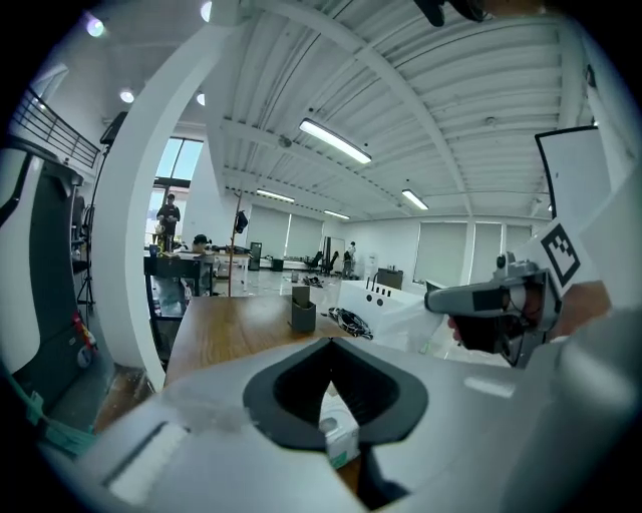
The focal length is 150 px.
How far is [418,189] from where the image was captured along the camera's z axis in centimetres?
304.4

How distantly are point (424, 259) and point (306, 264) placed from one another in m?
3.824

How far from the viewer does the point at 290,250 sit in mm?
5097

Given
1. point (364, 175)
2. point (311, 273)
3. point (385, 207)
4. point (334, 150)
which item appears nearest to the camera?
point (334, 150)

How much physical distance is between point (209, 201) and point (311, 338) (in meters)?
5.956

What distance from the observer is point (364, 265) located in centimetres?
531.8

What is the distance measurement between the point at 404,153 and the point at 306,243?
12.834 ft

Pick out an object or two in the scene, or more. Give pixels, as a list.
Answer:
- wet wipe pack [339, 433]

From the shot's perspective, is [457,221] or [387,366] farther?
[457,221]

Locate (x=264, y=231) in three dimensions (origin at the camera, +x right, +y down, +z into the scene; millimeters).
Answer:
(-2063, -950, 4945)

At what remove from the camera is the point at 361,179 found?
3.058 m

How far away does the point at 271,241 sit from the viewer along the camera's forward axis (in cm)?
506.3

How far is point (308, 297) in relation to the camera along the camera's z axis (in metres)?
0.595

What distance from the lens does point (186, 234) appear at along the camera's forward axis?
160.67 inches

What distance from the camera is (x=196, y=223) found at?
4.224 m

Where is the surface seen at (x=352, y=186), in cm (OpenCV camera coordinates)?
(71.8, -186.8, 362.7)

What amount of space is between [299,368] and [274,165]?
390.4 centimetres

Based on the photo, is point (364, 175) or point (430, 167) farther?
point (364, 175)
